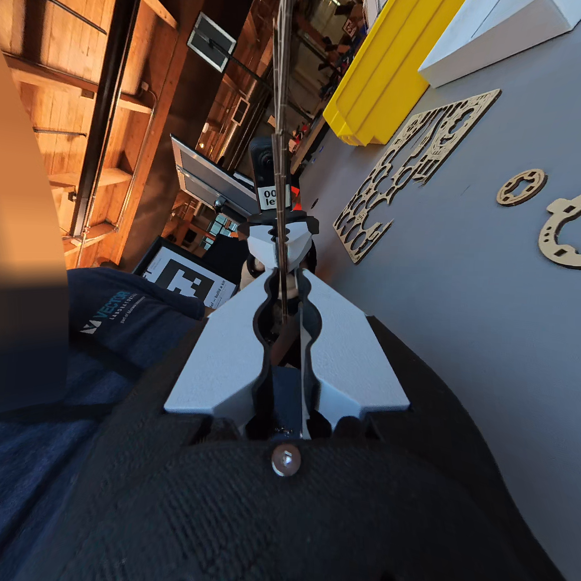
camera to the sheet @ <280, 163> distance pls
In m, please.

Maybe 0.129 metres.

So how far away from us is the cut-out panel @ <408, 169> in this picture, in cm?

Around 27.2 centimetres.

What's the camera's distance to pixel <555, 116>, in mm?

Somewhere near 143 millimetres.

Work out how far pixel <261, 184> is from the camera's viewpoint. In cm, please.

29.1 centimetres from the camera.

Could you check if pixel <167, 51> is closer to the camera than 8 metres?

yes

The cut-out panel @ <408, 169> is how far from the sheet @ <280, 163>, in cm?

That's roughly 20.9 centimetres.

